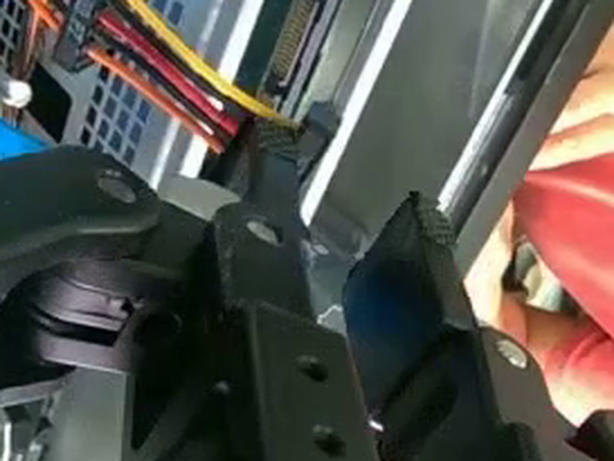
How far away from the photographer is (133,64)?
171 mm

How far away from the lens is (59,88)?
24.7 cm

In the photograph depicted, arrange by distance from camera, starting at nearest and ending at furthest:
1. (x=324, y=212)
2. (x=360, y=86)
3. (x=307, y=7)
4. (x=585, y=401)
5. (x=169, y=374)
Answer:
(x=169, y=374), (x=307, y=7), (x=360, y=86), (x=324, y=212), (x=585, y=401)

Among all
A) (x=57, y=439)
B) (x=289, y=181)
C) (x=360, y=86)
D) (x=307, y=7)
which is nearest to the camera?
(x=289, y=181)

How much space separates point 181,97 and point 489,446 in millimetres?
96

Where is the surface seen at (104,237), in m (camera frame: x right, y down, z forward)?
(-0.023, 0.001, 0.100)

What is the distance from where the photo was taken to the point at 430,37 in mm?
266

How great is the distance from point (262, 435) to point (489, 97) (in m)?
0.180

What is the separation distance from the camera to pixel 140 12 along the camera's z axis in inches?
6.41

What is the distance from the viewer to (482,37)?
246 millimetres

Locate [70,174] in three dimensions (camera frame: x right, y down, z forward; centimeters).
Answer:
(-2.8, -0.7, 10.7)

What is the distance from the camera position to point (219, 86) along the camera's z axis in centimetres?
16.7

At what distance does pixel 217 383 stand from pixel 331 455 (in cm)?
1.7

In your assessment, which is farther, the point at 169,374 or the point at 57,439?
the point at 57,439

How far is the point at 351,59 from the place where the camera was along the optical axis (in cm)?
21.5

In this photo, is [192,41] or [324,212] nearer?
[192,41]

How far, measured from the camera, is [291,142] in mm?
154

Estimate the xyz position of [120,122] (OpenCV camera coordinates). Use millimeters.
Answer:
(-48, -28, 228)

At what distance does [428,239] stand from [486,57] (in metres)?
0.116

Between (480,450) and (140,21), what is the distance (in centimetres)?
10.1

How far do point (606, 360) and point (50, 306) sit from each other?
767 millimetres

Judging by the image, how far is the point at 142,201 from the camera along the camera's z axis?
0.359 ft

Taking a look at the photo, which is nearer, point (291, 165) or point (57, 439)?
point (291, 165)
